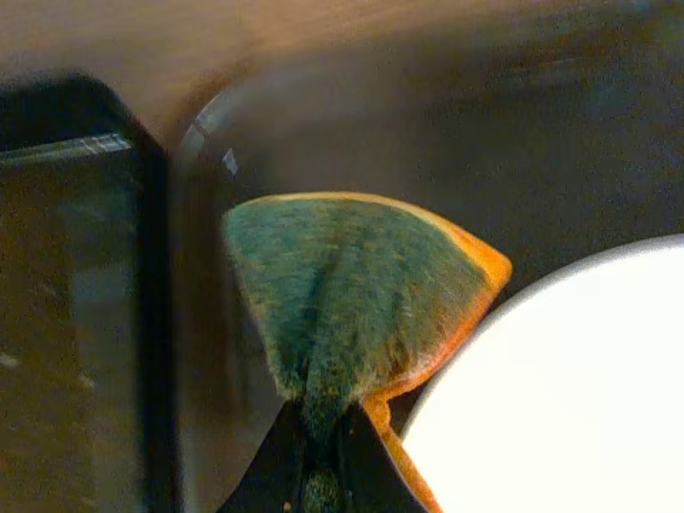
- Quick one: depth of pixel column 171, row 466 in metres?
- approx. 0.161 m
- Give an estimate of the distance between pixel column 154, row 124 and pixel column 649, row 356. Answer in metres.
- approx. 0.192 m
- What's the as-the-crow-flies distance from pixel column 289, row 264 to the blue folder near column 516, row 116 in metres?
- no blue folder in view
